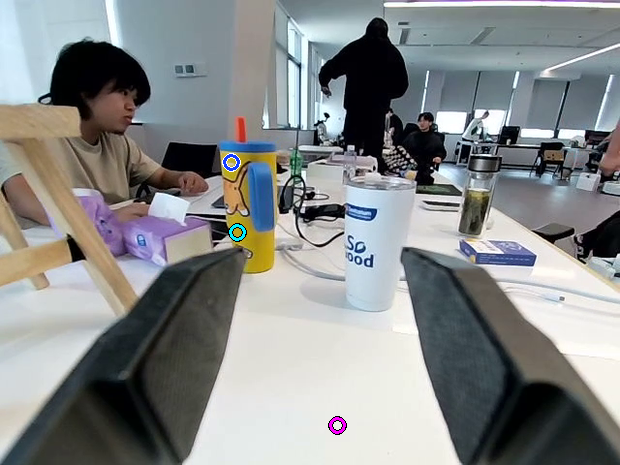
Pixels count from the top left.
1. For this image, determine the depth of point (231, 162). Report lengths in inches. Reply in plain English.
16.7 inches.
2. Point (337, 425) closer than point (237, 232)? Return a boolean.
true
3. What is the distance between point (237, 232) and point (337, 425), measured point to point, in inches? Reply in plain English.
12.3 inches or so.
